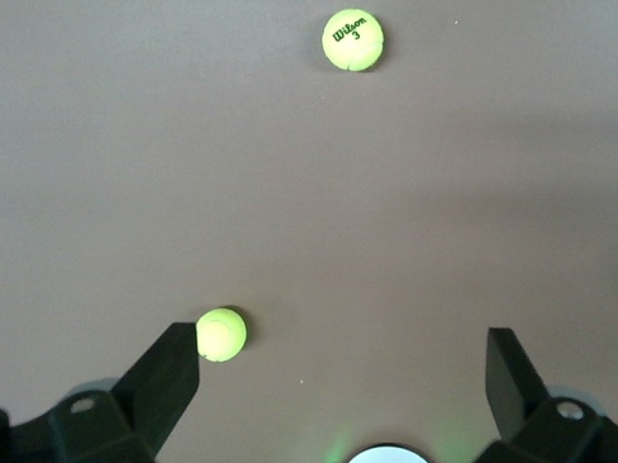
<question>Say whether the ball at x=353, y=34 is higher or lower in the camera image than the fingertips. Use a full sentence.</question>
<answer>In the camera image, the ball at x=353, y=34 appears higher than the fingertips.</answer>
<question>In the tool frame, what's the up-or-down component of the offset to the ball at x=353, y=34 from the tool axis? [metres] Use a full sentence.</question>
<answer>In the gripper's frame, the ball at x=353, y=34 sits relative to its pointing line, up or down, at 0.176 m up.</answer>
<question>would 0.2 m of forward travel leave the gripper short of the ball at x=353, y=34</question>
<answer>yes</answer>
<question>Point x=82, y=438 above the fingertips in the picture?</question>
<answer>No.</answer>
